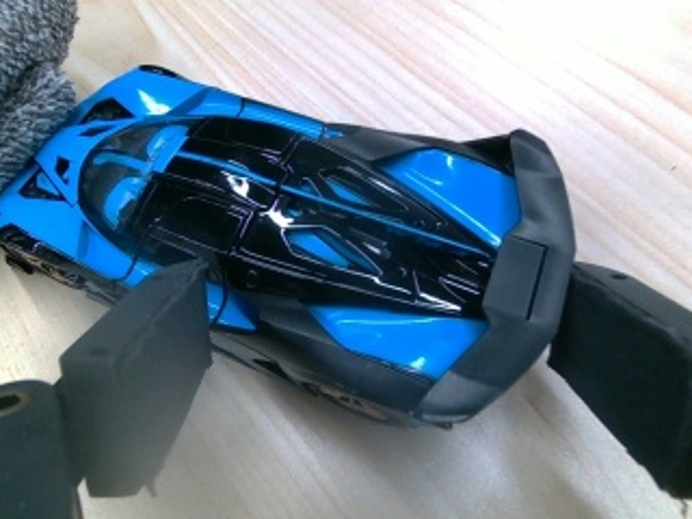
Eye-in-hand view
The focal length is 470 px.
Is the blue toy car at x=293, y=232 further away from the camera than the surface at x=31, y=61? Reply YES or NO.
NO.
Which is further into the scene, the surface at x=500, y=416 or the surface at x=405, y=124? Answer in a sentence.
In terms of distance to the camera, between the surface at x=500, y=416 and the surface at x=405, y=124 the larger belongs to the surface at x=405, y=124.
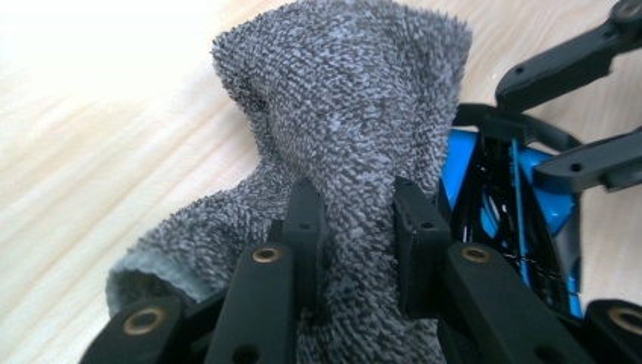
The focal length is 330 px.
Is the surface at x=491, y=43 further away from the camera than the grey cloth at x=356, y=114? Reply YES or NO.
YES.
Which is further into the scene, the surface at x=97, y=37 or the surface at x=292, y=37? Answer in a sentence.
In terms of distance to the camera, between the surface at x=97, y=37 and the surface at x=292, y=37 the larger belongs to the surface at x=97, y=37.
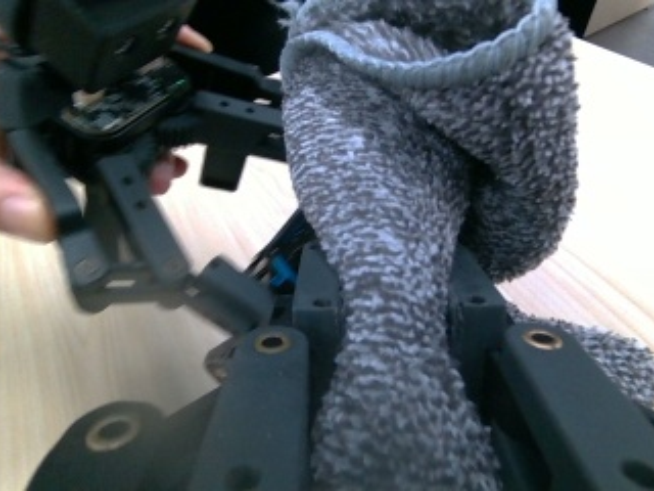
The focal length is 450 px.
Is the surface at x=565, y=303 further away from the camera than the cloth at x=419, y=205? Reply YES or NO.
YES.
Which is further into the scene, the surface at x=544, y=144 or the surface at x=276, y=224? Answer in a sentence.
In terms of distance to the camera, between the surface at x=544, y=144 and the surface at x=276, y=224 the larger belongs to the surface at x=276, y=224.
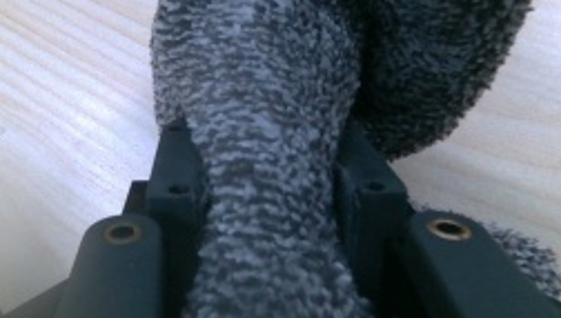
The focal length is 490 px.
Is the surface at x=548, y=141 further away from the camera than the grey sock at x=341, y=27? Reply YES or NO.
YES.
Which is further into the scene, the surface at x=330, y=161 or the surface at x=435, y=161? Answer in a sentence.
In terms of distance to the camera, between the surface at x=330, y=161 and the surface at x=435, y=161 the larger belongs to the surface at x=435, y=161.
